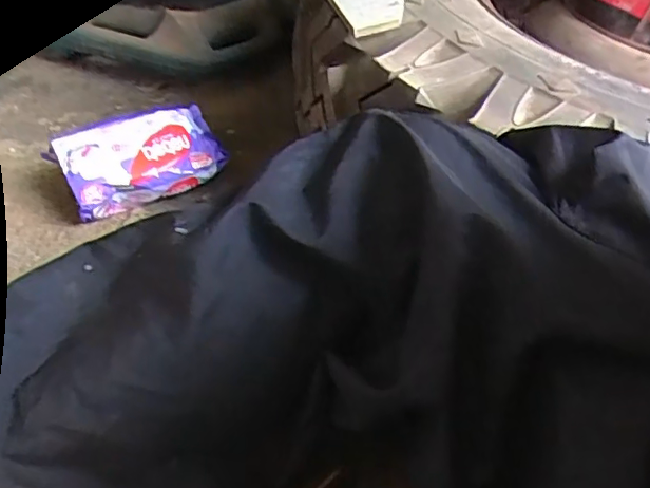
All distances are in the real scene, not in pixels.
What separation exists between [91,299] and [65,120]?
1.404 ft

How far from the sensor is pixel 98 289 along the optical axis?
0.381 metres

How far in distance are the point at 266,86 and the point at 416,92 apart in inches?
13.18

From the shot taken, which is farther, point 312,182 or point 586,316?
point 312,182

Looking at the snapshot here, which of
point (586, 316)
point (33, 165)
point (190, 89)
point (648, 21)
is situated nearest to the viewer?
point (586, 316)

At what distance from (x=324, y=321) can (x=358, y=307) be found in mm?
22

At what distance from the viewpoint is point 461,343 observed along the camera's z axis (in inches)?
12.06

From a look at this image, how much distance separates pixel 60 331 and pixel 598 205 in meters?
0.316

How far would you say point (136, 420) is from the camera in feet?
1.125

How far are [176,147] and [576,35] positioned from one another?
0.406 meters

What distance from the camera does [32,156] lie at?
2.251ft

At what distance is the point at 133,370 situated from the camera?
1.116 ft

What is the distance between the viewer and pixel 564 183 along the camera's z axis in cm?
34.7

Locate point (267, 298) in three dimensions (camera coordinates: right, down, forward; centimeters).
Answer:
(-3.3, 3.2, 36.0)

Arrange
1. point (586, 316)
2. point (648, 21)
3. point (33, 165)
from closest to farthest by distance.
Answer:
point (586, 316) → point (648, 21) → point (33, 165)

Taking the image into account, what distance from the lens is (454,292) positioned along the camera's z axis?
1.030 feet

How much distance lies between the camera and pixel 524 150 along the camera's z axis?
1.249 ft

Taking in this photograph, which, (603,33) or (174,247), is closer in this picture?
(174,247)

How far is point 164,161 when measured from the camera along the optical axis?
0.615 metres

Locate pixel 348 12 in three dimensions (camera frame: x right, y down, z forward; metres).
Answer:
(0.020, -0.194, 0.518)

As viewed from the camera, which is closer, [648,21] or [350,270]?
[350,270]

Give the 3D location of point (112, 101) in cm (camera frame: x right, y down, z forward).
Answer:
(-25.8, -17.2, 75.3)

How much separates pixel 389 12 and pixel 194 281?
284mm
